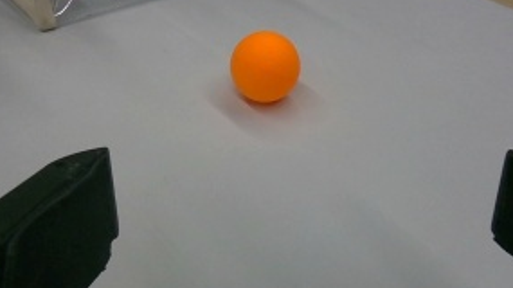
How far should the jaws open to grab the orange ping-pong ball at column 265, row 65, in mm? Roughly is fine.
about 38 mm
